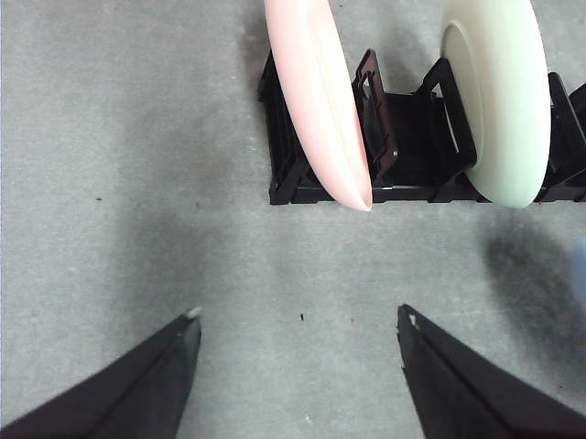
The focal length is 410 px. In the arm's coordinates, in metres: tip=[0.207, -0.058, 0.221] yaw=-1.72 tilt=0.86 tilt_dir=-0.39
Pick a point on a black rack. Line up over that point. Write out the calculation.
Black rack: pixel (416, 159)
Going straight down, the gripper lands at: (225, 383)
Error right in the image ≈ 0.165 m
Error up in the image ≈ 0.204 m
Image right, in the arm's axes = (cos(yaw), sin(yaw)) = (cos(-1.72), sin(-1.72)) = (-0.149, -0.989)
Image up, in the arm's axes = (-sin(yaw), cos(yaw)) = (0.989, -0.149)
Move = error right · image right + error up · image up = 0.165 · (-0.149, -0.989) + 0.204 · (0.989, -0.149) = (0.177, -0.194) m
Goal = tip + move = (0.207, -0.058) + (0.177, -0.194) = (0.384, -0.252) m
Distance to move = √(0.177² + (-0.194)²) = 0.263 m
Lined up already (within 0.02 m)? 0.263 ≥ 0.02, so no
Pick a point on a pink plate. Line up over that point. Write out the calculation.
Pink plate: pixel (306, 46)
Going straight down, the gripper lands at: (225, 383)
Error right in the image ≈ 0.012 m
Error up in the image ≈ 0.155 m
Image right, in the arm's axes = (cos(yaw), sin(yaw)) = (cos(-1.72), sin(-1.72)) = (-0.149, -0.989)
Image up, in the arm's axes = (-sin(yaw), cos(yaw)) = (0.989, -0.149)
Move = error right · image right + error up · image up = 0.012 · (-0.149, -0.989) + 0.155 · (0.989, -0.149) = (0.152, -0.035) m
Goal = tip + move = (0.207, -0.058) + (0.152, -0.035) = (0.359, -0.093) m
Distance to move = √(0.152² + (-0.035)²) = 0.156 m
Lined up already (within 0.02 m)? 0.156 ≥ 0.02, so no
